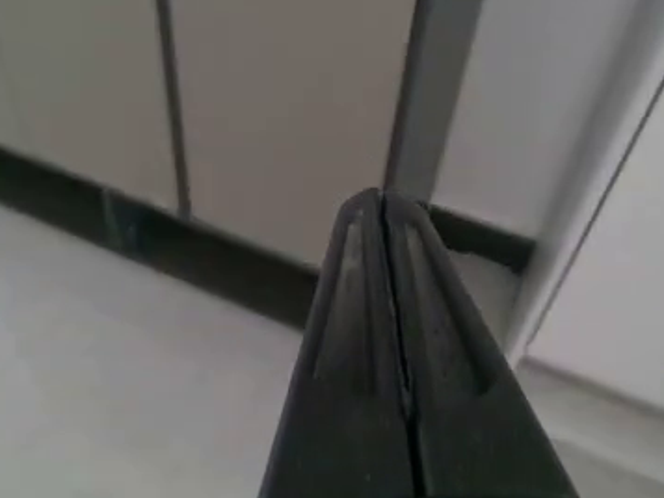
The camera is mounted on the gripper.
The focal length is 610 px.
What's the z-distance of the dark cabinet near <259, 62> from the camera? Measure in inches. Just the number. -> 21.6
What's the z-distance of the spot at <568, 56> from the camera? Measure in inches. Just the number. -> 27.6
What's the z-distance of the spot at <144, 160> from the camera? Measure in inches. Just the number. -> 27.5
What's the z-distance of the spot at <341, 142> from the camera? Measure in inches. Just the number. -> 22.6
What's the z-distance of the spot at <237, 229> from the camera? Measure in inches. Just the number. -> 28.4
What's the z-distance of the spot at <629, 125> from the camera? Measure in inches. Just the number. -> 18.1
